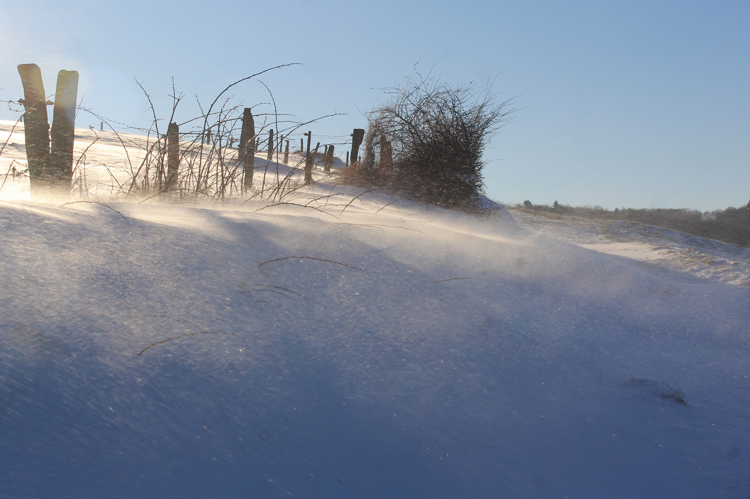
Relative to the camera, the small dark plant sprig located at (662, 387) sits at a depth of 2.1 m.
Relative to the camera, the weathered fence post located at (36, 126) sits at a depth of 4.4 m.
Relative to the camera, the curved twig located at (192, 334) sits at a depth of 1.8 m.
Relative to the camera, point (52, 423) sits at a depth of 1.4 m.
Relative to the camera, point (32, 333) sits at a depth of 1.6 m.
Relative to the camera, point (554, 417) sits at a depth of 1.8 m.
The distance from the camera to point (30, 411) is 1.4 m.
